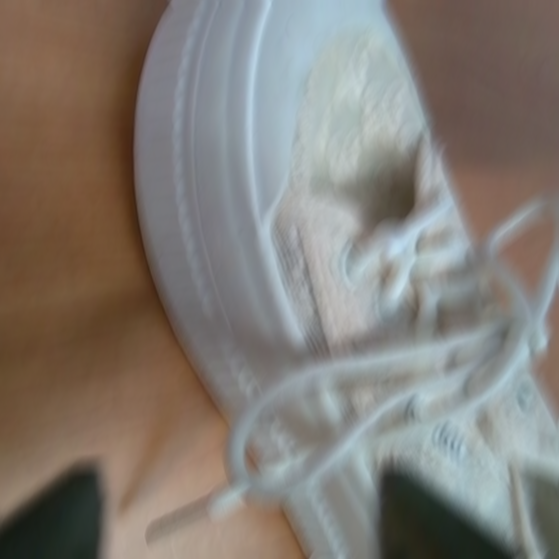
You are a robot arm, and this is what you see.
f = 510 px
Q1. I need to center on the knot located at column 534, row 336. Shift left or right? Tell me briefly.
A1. Right, that's it.

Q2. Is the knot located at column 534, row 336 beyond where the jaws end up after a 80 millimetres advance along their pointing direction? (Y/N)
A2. N

